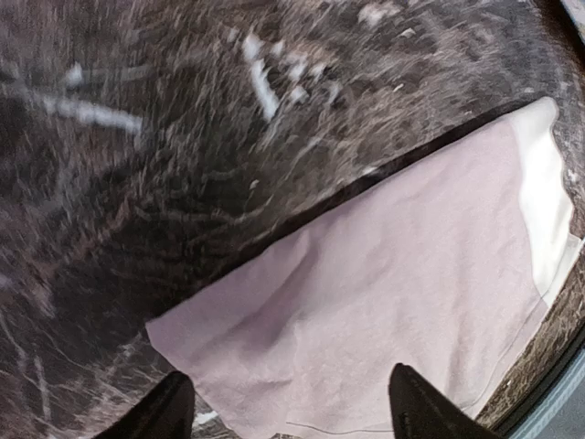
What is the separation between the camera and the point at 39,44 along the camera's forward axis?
9.6 centimetres

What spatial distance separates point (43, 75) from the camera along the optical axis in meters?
0.099

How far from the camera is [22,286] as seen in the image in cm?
10.6

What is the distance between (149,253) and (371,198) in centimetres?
10.0

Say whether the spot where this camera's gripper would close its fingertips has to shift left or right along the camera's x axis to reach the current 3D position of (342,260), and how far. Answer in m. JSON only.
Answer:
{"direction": "right", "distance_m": 0.024}

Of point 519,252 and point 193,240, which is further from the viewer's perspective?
point 519,252

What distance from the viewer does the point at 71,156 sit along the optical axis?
10.8 cm

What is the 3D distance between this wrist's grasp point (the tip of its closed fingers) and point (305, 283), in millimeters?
52

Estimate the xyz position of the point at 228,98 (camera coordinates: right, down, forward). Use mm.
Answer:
(-23, -50, 121)

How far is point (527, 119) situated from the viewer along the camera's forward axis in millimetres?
165

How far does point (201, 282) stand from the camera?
0.126 m

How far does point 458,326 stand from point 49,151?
9.22 inches

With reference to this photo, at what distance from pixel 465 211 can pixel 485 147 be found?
41 mm

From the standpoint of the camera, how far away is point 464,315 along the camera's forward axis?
16.5 centimetres

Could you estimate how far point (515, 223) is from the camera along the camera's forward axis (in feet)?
0.553

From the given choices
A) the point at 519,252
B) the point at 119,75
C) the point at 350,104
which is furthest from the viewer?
the point at 519,252

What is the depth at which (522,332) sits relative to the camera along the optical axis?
187 millimetres

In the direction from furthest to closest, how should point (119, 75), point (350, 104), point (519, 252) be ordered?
1. point (519, 252)
2. point (350, 104)
3. point (119, 75)

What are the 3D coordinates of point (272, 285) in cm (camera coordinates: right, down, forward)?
(-0.5, 2.8, 13.3)

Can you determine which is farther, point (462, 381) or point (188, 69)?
point (462, 381)

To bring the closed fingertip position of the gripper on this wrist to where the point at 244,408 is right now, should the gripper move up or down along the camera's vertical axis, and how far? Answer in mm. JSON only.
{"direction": "down", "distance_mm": 32}

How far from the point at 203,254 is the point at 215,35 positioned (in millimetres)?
94

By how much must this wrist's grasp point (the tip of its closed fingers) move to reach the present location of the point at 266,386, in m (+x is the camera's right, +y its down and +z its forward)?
(-0.011, 0.022, 0.038)

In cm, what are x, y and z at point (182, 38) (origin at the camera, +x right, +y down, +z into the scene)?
(-4.3, -7.7, 11.3)

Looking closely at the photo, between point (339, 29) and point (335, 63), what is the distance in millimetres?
19

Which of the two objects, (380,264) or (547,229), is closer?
(380,264)

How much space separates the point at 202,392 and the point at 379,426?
11.5 centimetres
